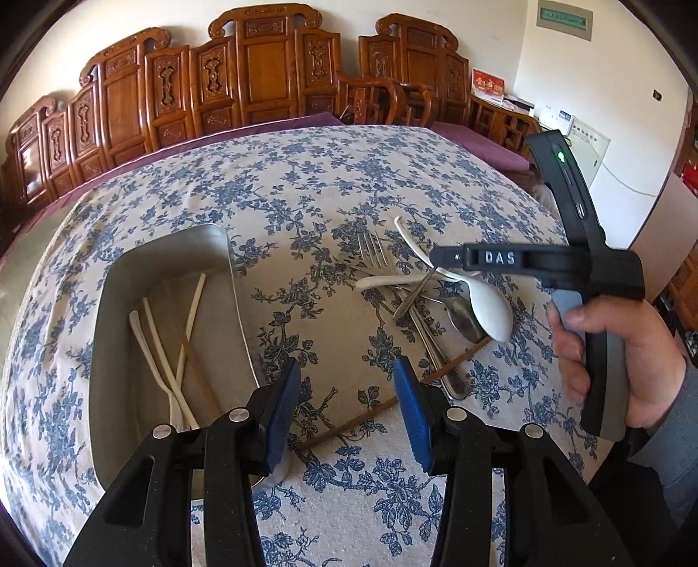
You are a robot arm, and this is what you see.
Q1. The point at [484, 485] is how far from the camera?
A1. The point at [484, 485] sits about 0.046m away.

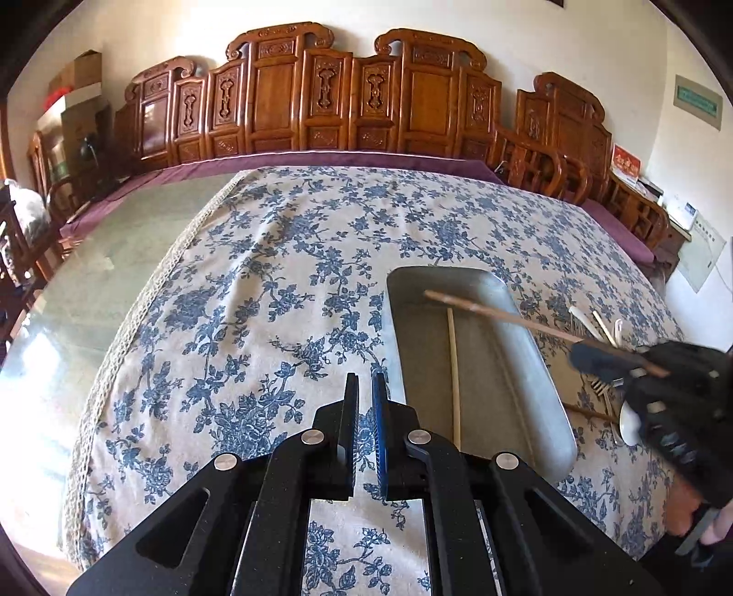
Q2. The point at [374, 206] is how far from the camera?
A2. The point at [374, 206] sits about 0.459m away.

